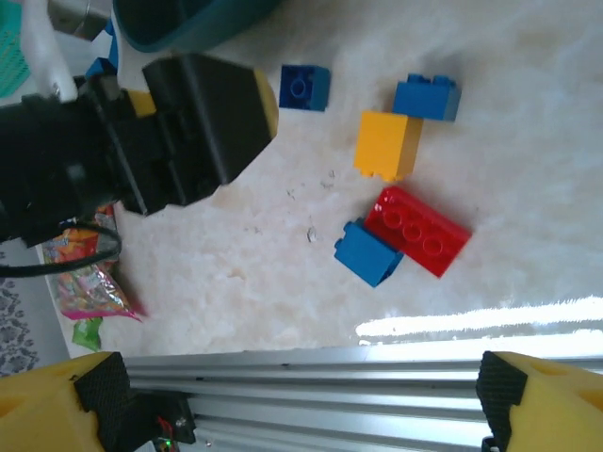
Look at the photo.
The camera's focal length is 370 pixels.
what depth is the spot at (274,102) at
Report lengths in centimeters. I'd say 19.1 cm.
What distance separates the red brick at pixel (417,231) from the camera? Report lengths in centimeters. Around 24.5 cm.
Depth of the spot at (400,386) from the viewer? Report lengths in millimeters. 307 mm from the camera.
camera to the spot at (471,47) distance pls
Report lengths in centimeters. Close to 22.5 cm.
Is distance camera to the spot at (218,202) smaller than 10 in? No
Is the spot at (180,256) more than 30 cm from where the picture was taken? Yes
